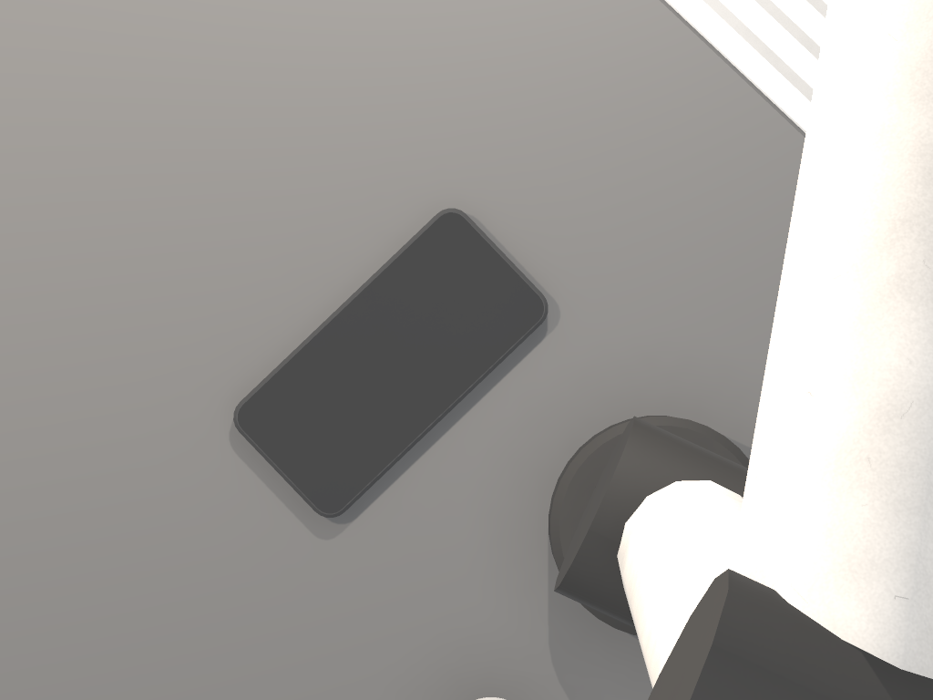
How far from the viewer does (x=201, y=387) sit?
1308 millimetres

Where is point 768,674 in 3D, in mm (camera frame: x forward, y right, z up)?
(580, 61, -66)

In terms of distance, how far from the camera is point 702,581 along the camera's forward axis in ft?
2.653

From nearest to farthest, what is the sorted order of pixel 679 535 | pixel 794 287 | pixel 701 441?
pixel 794 287
pixel 679 535
pixel 701 441

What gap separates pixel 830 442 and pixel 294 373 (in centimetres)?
69.7

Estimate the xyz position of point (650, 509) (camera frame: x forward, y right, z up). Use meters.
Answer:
(1.048, 0.067, -0.058)

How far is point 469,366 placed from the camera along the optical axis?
1.300 m

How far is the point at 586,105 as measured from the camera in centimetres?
131.0

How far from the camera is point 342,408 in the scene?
1300 mm

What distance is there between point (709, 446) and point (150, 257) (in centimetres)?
26.8

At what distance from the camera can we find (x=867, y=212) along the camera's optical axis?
2.117 ft

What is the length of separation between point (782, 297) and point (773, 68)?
4.673 ft

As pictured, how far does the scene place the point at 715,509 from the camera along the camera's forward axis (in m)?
0.986

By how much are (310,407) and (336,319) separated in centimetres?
4.2

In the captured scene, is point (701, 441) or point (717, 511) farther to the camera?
point (701, 441)

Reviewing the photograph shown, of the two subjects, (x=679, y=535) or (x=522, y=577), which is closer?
(x=679, y=535)

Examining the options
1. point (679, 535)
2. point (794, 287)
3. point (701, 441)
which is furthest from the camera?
point (701, 441)

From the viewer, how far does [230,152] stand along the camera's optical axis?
51.54 inches

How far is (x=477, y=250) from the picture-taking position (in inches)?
51.21

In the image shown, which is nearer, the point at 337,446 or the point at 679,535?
the point at 679,535

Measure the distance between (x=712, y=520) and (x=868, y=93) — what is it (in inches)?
12.03

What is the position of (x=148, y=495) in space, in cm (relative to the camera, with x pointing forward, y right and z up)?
(130.7, -14.5, -6.6)

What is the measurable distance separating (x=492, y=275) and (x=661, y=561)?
409 mm
